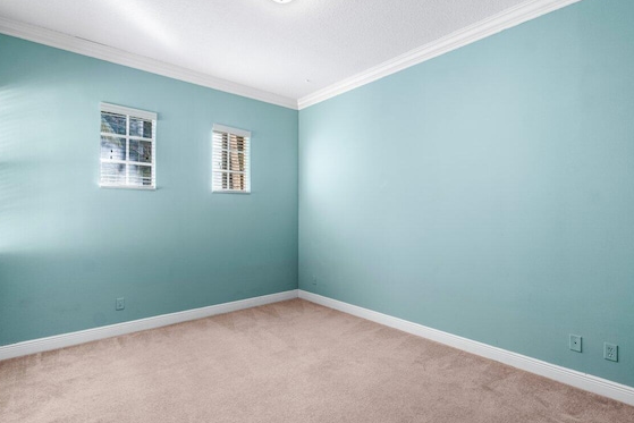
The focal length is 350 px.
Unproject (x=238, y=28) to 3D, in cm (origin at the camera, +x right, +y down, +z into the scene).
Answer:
(-68, -159, 307)

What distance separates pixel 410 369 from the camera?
9.00 feet

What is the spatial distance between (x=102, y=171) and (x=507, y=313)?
12.8 feet

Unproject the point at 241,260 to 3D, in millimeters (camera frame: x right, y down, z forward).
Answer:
(-967, 623, 4425)

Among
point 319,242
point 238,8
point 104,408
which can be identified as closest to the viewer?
point 104,408

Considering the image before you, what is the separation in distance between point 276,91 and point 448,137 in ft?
7.97

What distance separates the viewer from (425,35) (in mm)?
3212

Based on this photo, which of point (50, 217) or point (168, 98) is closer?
point (50, 217)

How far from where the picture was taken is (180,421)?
80.9 inches

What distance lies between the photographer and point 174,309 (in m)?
3.87

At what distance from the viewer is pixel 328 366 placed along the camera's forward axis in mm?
2784

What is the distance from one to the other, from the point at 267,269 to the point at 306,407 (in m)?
2.60

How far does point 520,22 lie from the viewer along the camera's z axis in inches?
110

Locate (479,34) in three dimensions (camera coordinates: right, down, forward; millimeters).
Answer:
(1409, -1534, 3038)

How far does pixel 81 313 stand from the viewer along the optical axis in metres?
3.28

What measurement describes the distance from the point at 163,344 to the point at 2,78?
266cm

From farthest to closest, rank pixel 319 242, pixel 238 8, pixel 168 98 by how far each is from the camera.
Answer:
pixel 319 242
pixel 168 98
pixel 238 8

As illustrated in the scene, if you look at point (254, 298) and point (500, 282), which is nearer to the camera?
point (500, 282)

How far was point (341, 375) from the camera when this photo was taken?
263 centimetres

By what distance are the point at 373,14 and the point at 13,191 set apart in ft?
11.0

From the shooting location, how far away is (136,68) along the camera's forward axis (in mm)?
3629

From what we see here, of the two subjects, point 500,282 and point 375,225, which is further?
point 375,225

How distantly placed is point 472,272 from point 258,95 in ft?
11.0
